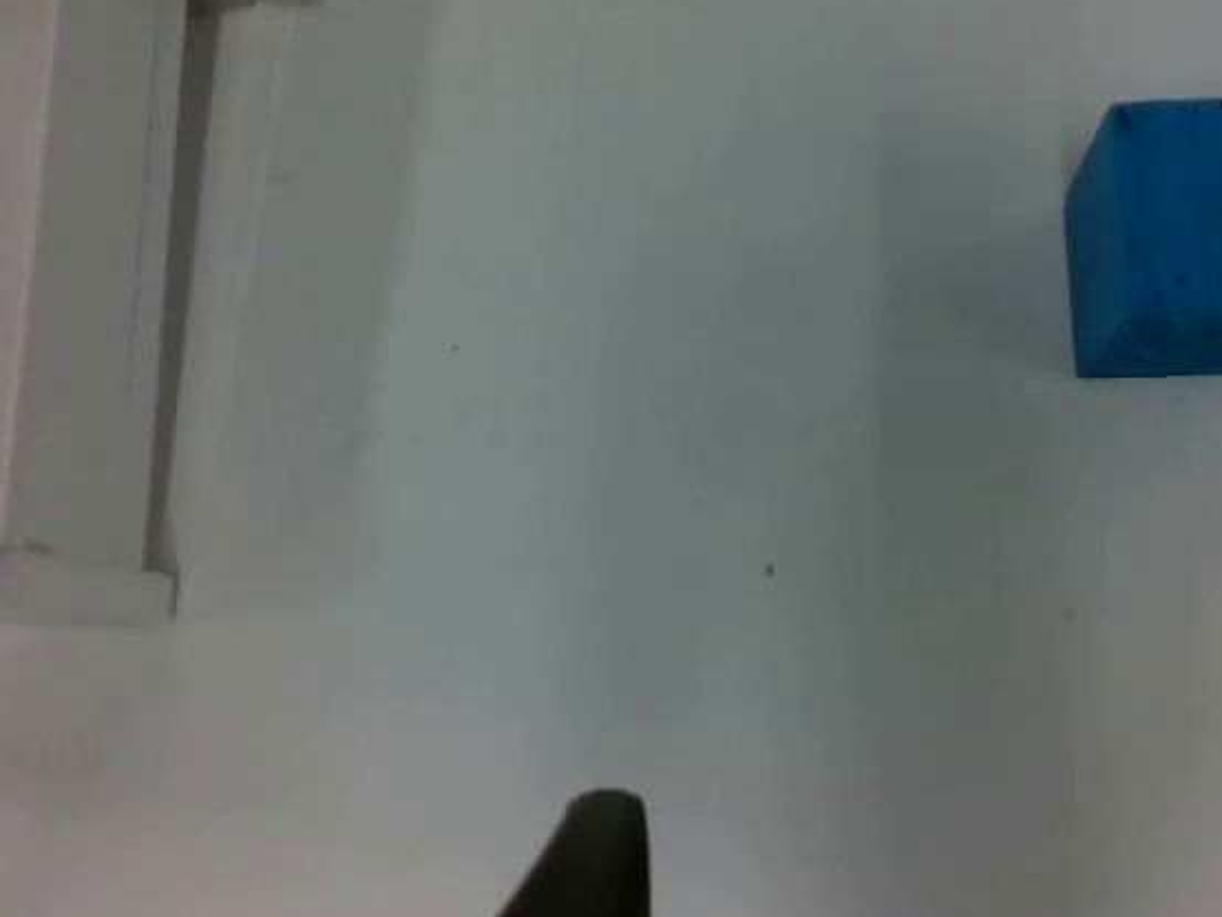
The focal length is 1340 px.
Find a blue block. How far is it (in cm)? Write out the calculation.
Position in the image: (1212, 235)
Edges: (1205, 98), (1218, 374)
Size in pixels = sqrt((1218 - 1205)^2 + (374 - 98)^2) = 276 px
Physical size: about 6.5 cm
Distance = focal length * physical size / size in pixels = 1340 * 6.5 / 276 = 31.6 cm
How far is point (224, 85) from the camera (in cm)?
37.2
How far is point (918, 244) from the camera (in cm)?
34.9
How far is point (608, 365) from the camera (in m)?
0.347
